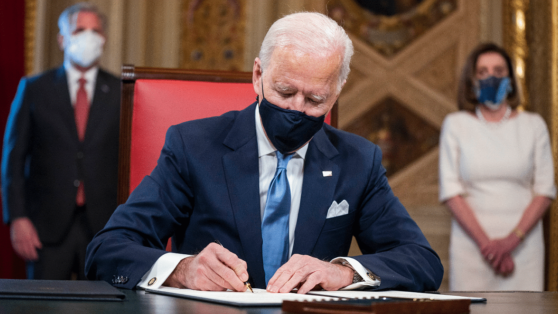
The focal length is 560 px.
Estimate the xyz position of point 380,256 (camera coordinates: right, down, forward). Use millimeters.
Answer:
(227, 223, 1247)

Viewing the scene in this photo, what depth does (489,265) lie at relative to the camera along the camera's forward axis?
9.41 ft

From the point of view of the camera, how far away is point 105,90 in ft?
9.53

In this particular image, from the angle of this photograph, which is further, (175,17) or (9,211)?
(175,17)

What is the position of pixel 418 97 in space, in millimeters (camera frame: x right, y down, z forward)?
(1042, -445, 4164)

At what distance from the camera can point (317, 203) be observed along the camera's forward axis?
1419 mm

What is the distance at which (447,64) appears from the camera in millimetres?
4203

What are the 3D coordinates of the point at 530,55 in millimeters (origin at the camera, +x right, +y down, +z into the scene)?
(1847, -745, 4090)

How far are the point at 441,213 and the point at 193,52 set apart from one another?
214cm

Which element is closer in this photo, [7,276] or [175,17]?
[7,276]

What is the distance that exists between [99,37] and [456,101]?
8.45ft

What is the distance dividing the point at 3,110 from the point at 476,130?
2.71 m

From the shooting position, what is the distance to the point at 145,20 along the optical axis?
12.9ft

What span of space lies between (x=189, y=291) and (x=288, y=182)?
0.45 meters

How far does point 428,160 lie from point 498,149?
47.7 inches

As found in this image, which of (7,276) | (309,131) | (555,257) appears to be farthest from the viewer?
(555,257)

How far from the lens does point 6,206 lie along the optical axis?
8.76ft

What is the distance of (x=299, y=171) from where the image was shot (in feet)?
4.84

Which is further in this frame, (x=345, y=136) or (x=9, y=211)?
(x=9, y=211)

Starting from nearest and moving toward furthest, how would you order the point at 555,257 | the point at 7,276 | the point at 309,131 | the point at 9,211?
1. the point at 309,131
2. the point at 9,211
3. the point at 7,276
4. the point at 555,257

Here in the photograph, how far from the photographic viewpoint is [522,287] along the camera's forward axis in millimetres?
2818

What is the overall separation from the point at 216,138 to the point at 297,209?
11.3 inches

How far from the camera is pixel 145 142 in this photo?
1.56 metres
